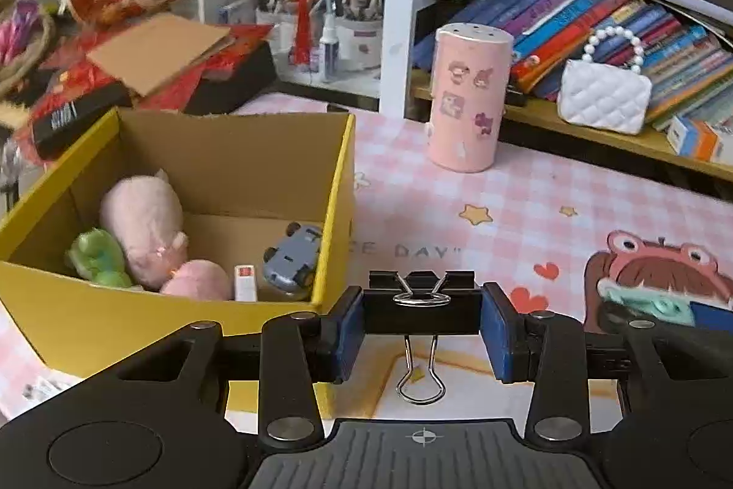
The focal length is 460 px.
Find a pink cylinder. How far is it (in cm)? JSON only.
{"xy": [469, 99], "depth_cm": 51.0}
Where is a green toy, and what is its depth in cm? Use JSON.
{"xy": [96, 255], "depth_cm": 28.4}
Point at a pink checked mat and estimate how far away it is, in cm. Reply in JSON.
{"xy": [548, 203], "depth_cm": 52.4}
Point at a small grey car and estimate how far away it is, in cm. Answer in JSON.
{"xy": [294, 261], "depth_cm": 33.8}
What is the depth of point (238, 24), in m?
0.816
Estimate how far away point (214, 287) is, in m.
0.312
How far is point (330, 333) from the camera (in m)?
0.100
